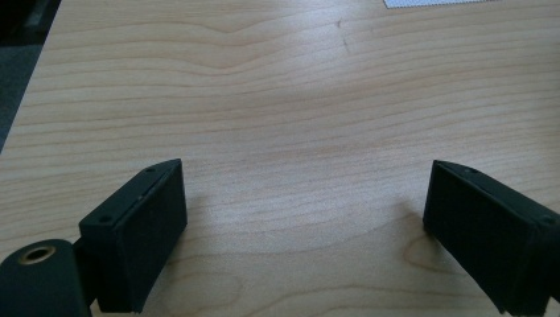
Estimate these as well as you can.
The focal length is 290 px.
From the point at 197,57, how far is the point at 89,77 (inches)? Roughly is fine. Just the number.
2
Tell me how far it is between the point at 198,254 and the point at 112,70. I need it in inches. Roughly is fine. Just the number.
4
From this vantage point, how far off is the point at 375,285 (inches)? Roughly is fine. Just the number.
4
